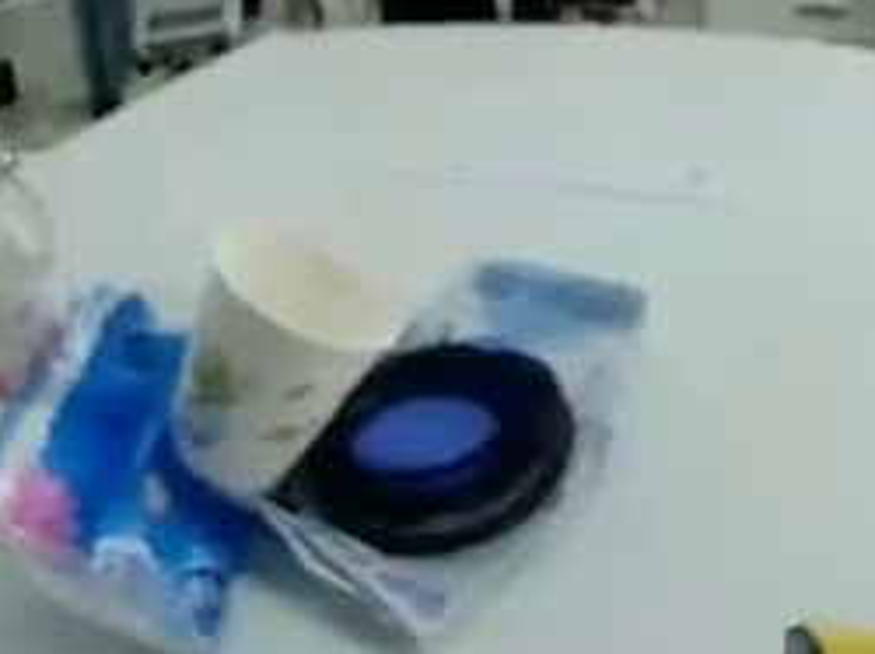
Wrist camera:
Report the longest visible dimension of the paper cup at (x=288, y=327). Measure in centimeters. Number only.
9.0

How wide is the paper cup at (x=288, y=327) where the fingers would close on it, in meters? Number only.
0.060

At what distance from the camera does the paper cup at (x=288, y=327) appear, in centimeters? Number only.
24.6

